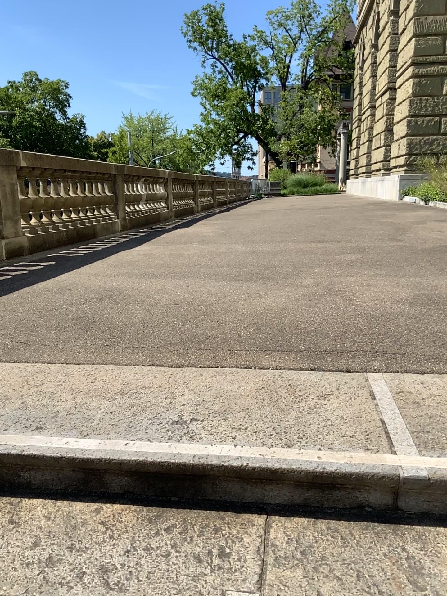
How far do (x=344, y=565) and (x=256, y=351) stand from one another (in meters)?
0.99

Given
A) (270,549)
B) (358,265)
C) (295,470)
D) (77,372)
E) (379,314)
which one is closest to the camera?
(270,549)

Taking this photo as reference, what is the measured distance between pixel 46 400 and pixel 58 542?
0.53 metres

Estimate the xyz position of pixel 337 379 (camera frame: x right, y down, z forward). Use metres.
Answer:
(0.41, 0.31, 1.75)

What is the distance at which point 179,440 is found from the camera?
136 cm

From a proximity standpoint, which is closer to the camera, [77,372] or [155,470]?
[155,470]

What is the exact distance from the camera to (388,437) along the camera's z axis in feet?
4.41

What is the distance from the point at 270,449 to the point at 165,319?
1.37m

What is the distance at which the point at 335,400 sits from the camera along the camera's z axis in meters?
1.58

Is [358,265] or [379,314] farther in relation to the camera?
[358,265]

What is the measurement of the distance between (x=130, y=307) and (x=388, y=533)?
1.96 m

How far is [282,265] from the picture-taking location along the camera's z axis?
4.13 meters

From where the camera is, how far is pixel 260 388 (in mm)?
1681

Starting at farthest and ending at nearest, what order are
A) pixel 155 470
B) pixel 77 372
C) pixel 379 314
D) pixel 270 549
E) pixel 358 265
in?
pixel 358 265 → pixel 379 314 → pixel 77 372 → pixel 155 470 → pixel 270 549

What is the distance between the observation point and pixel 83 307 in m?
2.87

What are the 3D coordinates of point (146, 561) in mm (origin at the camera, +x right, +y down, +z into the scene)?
(-172, 611, 1121)

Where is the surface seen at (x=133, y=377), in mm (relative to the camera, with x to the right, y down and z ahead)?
(-329, 314, 1809)

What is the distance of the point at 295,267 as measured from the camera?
13.1 ft

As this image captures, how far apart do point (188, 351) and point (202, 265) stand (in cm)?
235

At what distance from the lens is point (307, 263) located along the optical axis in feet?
13.7

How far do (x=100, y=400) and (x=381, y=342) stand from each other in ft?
3.93

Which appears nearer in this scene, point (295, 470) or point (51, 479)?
point (295, 470)

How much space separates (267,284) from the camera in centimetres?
343
